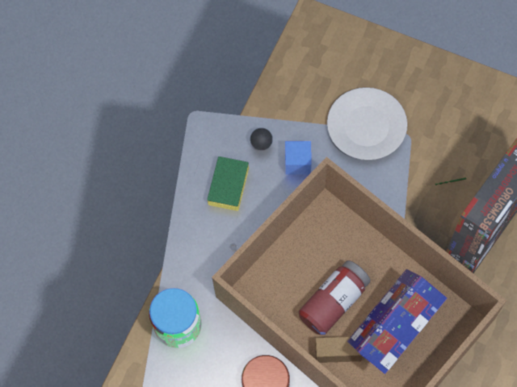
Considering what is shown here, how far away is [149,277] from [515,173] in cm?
136.7

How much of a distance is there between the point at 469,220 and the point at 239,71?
1.50 meters

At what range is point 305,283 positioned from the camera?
2.08 m

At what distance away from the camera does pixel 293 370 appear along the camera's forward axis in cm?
203.0

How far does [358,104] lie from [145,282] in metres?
1.00

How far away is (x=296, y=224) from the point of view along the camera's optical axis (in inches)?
83.76

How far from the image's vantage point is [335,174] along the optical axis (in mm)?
2055

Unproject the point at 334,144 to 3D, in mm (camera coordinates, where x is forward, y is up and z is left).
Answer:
(2189, 93, -143)

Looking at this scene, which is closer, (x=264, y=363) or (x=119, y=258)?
(x=264, y=363)

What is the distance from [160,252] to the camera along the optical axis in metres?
3.02

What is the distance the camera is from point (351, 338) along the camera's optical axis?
1978mm

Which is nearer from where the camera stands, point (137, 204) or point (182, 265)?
point (182, 265)

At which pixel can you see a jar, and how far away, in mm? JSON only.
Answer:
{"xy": [334, 297], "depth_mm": 2009}

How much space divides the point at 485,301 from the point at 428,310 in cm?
14.2

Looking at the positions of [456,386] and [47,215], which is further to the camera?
[47,215]

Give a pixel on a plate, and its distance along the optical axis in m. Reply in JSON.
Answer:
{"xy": [367, 123], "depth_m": 2.199}

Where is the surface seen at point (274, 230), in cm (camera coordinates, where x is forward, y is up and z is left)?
(206.1, -6.7, -2.8)

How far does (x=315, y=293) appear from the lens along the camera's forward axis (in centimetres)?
203.2

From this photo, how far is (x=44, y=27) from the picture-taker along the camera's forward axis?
327.8 centimetres
